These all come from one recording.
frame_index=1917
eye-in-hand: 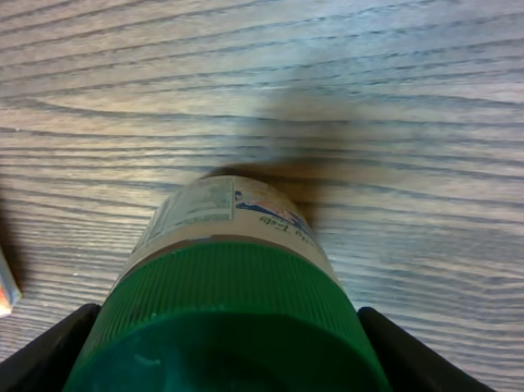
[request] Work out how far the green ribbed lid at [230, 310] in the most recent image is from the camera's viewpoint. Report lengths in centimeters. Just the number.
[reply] 6.0
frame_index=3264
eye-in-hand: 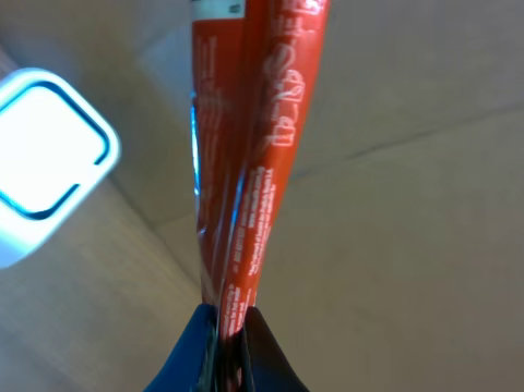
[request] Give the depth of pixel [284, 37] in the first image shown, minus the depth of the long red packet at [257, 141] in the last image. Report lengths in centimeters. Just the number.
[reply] 6.0
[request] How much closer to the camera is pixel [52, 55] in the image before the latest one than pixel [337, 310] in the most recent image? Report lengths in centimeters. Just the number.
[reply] 22.1
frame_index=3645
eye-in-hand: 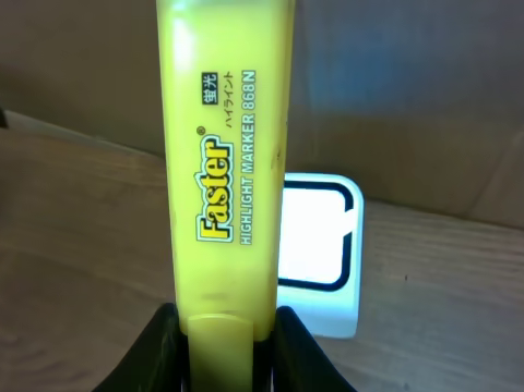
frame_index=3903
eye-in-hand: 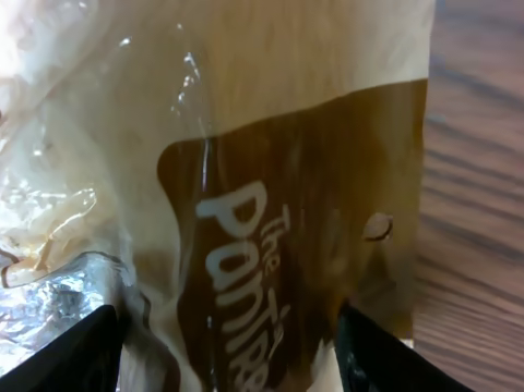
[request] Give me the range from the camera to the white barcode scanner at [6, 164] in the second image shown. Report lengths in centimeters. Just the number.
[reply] 22.5
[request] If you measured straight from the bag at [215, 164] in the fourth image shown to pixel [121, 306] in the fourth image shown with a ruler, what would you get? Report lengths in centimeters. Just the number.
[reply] 4.4
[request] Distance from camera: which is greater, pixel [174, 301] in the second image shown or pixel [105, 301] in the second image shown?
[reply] pixel [174, 301] in the second image shown
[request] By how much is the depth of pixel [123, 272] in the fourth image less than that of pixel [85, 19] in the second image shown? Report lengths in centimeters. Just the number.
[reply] 21.0
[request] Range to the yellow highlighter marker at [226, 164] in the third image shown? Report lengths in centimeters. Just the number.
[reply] 7.0
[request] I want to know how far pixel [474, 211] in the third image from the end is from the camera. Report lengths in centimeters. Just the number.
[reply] 25.7
